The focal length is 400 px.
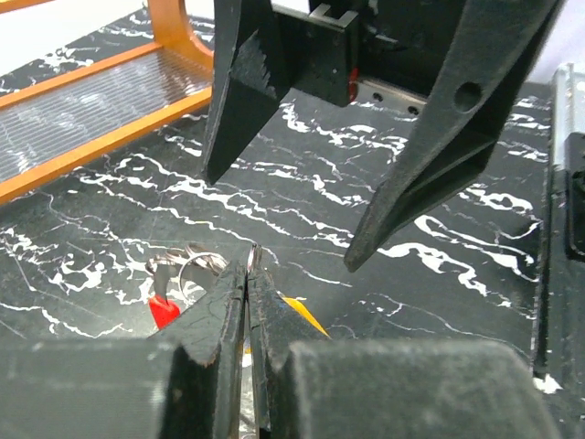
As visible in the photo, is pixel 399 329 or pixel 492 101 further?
pixel 399 329

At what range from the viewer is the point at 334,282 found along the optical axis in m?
0.32

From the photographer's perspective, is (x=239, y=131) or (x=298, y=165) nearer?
(x=239, y=131)

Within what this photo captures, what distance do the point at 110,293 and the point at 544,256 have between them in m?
0.36

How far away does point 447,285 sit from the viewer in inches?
12.80

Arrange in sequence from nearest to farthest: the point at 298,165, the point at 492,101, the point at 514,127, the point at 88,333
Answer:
the point at 492,101 → the point at 88,333 → the point at 298,165 → the point at 514,127

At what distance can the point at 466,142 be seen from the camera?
17.0 cm

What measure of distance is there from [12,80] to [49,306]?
42.2 centimetres

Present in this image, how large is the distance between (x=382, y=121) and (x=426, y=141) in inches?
14.19

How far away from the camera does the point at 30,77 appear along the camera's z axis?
53.5 centimetres

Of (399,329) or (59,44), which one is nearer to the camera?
(399,329)

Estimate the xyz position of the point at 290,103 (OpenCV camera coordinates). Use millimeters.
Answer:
(-4, -147, 508)

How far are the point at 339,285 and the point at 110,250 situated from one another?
19.6cm

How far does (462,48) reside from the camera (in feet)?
0.43

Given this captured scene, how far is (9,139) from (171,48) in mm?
254

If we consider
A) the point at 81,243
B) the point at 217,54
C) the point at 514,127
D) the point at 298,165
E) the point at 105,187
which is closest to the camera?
the point at 217,54

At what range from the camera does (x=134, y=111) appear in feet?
1.48

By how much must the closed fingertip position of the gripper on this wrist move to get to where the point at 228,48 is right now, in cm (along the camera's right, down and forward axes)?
(-1.2, -9.8, 3.2)

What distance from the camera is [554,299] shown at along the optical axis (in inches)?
12.80

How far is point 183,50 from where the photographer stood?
1.758 feet

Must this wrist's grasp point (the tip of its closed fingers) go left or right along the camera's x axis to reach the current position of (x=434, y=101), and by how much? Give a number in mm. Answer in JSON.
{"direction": "right", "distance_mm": 66}

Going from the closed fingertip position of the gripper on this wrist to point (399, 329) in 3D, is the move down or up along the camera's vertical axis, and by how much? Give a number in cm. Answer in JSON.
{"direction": "down", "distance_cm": 6.1}

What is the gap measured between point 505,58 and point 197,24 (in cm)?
67.9

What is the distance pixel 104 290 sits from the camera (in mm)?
297

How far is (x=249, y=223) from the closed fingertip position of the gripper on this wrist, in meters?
0.21

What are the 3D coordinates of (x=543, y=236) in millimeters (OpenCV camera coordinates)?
(222, 15, 372)

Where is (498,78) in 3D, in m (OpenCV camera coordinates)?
(0.064, -0.044, 0.130)
